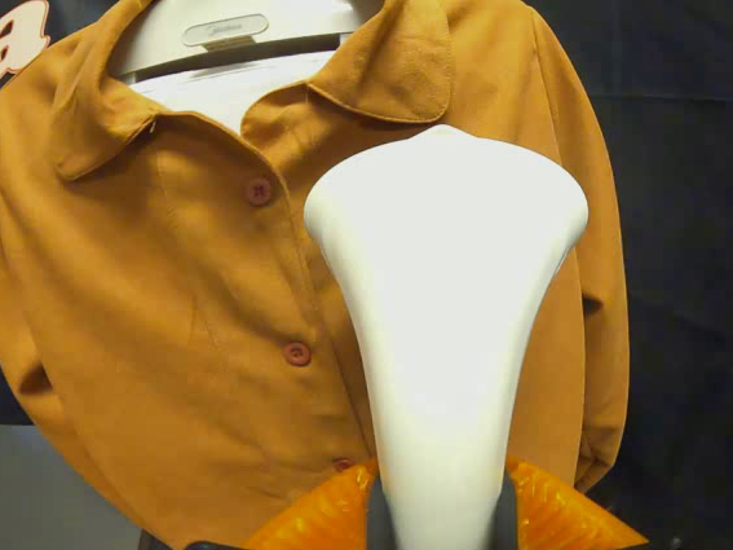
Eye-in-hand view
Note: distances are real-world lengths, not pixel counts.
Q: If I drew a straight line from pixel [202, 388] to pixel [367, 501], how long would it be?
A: 16.3 centimeters
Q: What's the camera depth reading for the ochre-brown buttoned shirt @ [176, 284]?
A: 21.9 centimeters
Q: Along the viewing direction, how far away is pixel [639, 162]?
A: 58.0 centimeters
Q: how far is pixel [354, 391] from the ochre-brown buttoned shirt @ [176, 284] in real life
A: 12.2 centimeters
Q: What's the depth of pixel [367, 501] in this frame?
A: 10.4 centimeters
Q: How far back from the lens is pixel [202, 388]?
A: 23.4 centimeters
